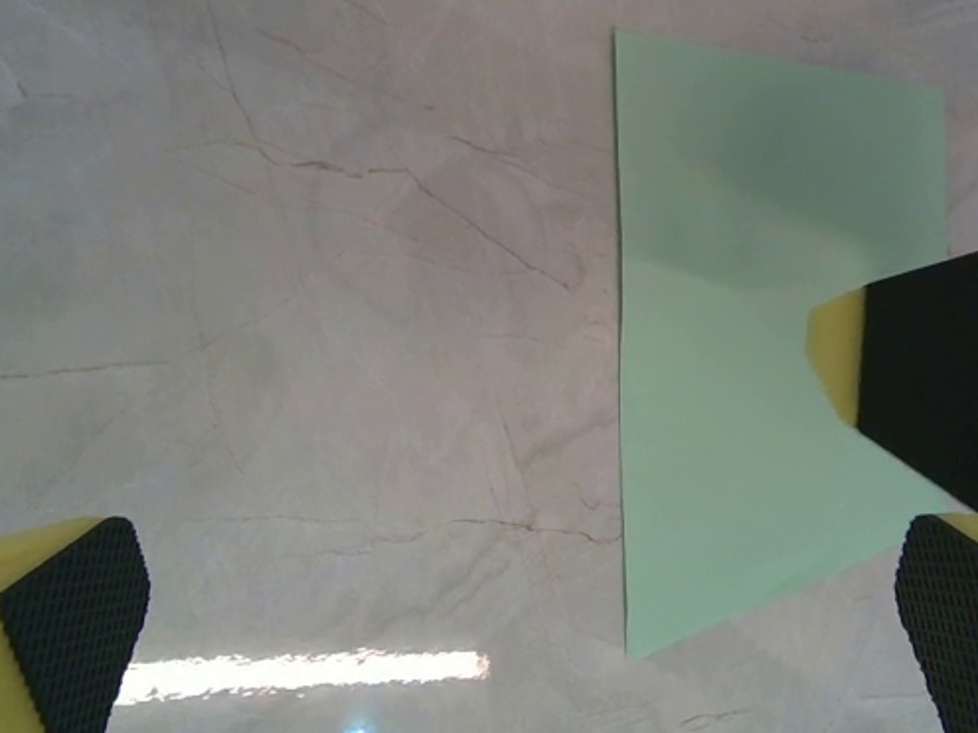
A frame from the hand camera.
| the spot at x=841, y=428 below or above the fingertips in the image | above |
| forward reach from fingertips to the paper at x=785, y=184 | 19.1 cm |
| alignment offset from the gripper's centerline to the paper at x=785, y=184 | 9.7 cm to the right and 2.4 cm down |
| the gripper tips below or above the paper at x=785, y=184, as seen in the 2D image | below |
